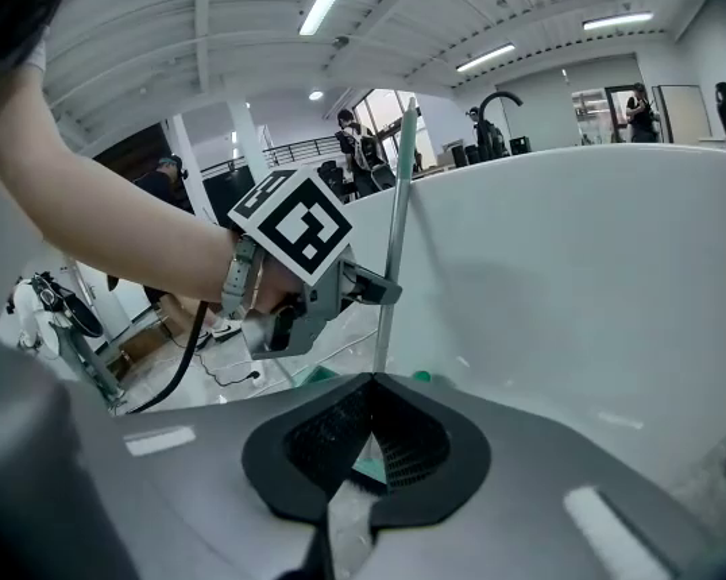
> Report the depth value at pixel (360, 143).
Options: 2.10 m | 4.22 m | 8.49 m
2.10 m
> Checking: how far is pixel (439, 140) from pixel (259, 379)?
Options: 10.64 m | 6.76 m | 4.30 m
6.76 m
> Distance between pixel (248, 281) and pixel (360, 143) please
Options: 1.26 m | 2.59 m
2.59 m
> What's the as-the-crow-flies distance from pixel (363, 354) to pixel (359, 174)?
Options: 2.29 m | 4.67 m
2.29 m
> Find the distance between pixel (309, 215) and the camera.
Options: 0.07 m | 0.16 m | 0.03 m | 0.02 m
0.16 m
